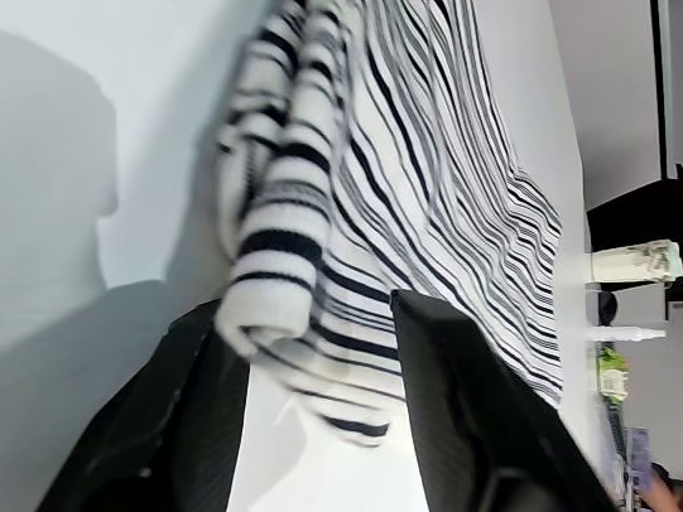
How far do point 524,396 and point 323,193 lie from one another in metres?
0.06

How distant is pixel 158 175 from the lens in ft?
0.28

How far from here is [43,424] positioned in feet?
0.22

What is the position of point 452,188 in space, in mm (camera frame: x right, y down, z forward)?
(64, -39, 225)

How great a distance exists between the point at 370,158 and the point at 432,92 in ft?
0.27

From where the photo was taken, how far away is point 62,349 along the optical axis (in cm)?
7.0

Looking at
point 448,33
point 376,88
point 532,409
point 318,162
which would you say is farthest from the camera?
point 448,33

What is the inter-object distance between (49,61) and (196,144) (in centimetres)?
3.1

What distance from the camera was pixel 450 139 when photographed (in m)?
0.23

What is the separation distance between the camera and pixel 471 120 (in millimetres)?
264

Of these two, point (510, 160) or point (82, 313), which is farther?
point (510, 160)

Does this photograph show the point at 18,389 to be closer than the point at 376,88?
Yes

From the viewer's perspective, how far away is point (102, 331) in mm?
75

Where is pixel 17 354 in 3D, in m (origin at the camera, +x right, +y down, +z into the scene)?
(-0.057, 0.018, 0.065)

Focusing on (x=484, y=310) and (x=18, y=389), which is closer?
(x=18, y=389)

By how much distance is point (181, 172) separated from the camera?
89 mm

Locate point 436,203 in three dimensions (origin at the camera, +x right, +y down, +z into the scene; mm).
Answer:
(49, -27, 203)

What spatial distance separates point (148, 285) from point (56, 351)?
0.067 ft

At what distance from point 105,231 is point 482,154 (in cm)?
25.7

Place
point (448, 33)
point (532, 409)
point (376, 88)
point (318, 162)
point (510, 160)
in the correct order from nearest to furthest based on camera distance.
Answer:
point (532, 409), point (318, 162), point (376, 88), point (448, 33), point (510, 160)

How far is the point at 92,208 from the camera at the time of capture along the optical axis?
0.247ft

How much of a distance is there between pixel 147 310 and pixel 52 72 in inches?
1.96

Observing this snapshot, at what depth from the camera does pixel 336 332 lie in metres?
0.12
